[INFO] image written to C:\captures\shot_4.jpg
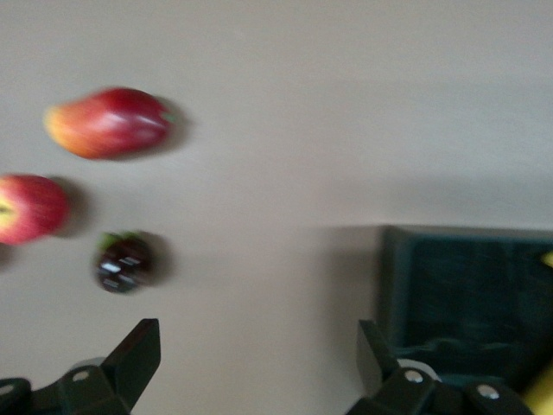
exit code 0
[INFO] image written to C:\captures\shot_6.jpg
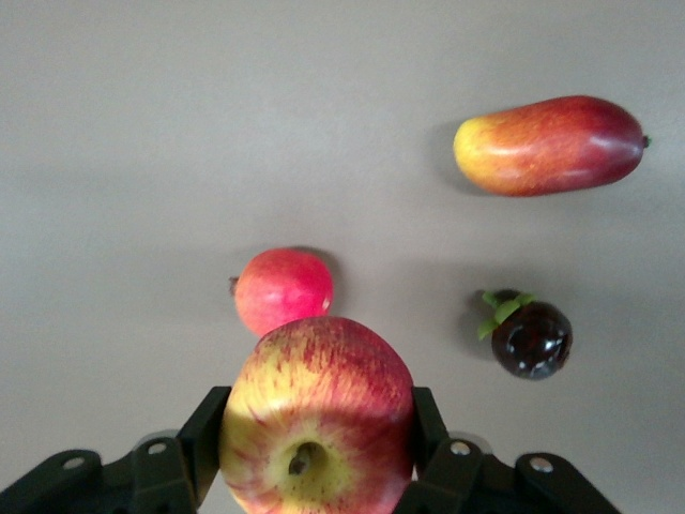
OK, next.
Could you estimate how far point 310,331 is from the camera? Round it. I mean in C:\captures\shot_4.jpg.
The depth is 38 cm.
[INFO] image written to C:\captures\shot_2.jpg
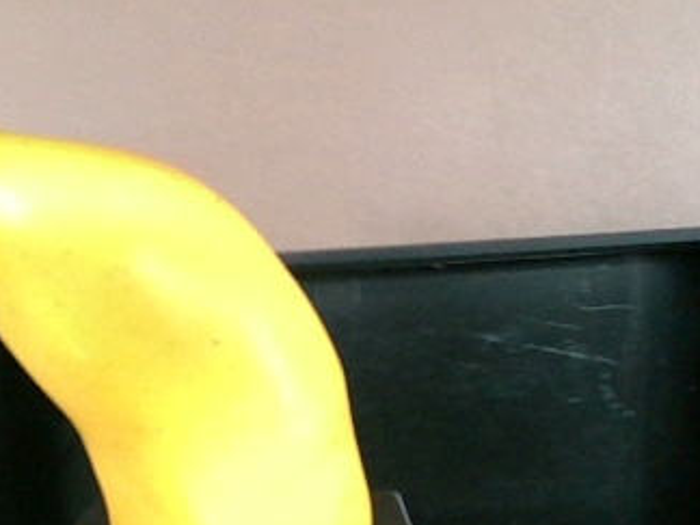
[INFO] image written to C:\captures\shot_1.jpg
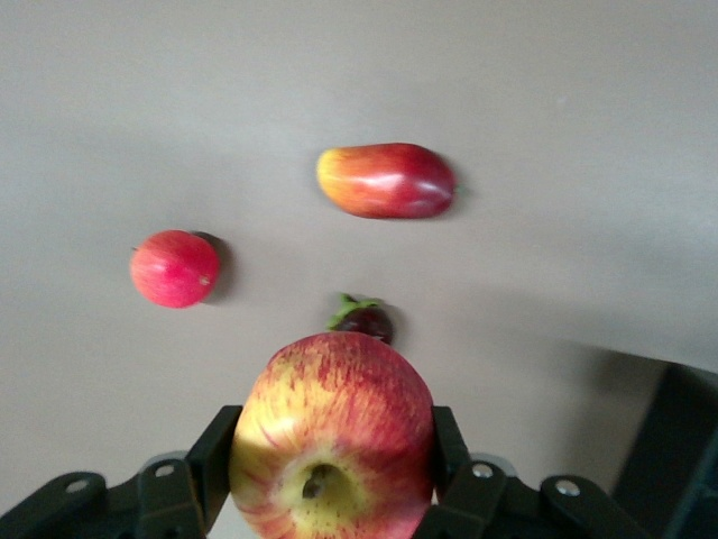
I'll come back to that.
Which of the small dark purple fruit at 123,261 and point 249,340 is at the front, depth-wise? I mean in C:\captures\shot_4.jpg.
The small dark purple fruit at 123,261, by the look of it.
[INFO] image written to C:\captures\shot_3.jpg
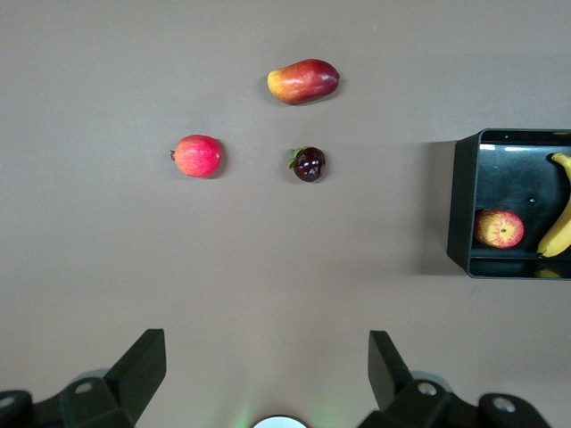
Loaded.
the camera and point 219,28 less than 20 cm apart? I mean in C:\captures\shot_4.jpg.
nope
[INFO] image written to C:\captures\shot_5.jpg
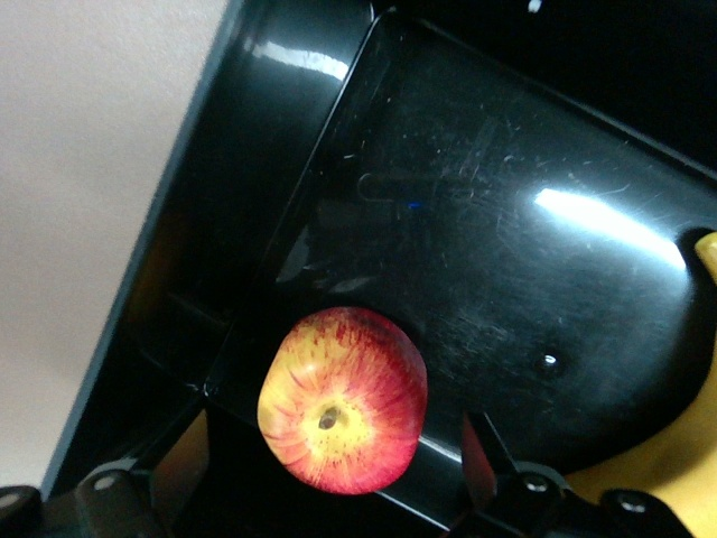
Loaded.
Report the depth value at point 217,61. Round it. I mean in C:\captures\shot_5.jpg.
The depth is 11 cm.
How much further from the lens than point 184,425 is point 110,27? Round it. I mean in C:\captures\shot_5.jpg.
About 7 cm further away.
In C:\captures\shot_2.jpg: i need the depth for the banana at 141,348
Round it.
Estimated at 11 cm.
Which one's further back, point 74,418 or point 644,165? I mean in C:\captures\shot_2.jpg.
Probably point 644,165.
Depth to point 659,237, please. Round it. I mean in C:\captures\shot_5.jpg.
19 cm, roughly.
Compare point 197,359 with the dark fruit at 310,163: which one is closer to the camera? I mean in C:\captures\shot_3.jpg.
Looks like the dark fruit at 310,163.
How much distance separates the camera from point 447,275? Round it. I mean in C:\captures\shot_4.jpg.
36 cm or so.
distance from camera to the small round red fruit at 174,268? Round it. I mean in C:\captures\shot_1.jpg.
Its depth is about 40 cm.
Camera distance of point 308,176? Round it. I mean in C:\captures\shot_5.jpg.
The depth is 21 cm.
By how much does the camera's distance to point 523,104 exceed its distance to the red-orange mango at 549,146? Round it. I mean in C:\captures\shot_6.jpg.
Close to 5 cm.
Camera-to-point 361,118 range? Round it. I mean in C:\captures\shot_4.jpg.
Estimated at 35 cm.
